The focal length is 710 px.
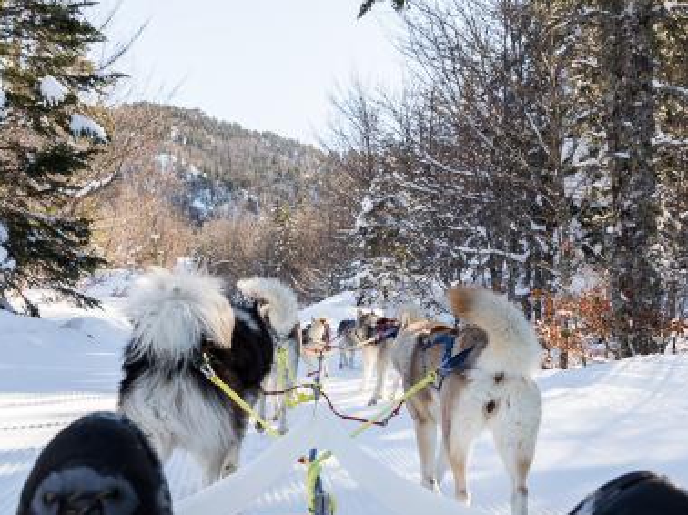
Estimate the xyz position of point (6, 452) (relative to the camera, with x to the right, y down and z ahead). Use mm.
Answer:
(-2400, 1382, 4797)

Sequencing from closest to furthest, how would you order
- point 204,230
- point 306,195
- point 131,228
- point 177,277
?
point 177,277, point 131,228, point 306,195, point 204,230

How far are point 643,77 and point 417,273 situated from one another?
10.7 m

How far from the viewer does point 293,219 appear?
56.5 meters

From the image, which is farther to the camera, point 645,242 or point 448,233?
point 448,233

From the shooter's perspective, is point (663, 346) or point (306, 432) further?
point (663, 346)

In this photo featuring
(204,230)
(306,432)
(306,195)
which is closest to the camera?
(306,432)

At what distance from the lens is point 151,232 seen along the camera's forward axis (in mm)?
43937

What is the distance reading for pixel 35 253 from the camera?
14821 millimetres

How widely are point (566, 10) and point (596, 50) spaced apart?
91cm

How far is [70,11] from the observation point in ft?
47.7

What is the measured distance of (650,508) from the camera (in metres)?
1.31

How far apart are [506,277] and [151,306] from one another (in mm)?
16931

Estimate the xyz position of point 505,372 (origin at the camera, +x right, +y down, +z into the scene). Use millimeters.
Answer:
(826, 599, 3717)

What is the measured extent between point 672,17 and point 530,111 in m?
3.74

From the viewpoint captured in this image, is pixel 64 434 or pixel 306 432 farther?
pixel 306 432

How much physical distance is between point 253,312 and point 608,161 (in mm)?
6420

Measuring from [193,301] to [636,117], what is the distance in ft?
25.1

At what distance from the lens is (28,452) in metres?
4.85

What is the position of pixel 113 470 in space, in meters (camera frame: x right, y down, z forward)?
(-0.45, 0.42, 1.33)

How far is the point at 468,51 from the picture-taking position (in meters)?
14.7

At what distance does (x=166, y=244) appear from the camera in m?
46.8

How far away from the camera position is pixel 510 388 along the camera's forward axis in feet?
12.2
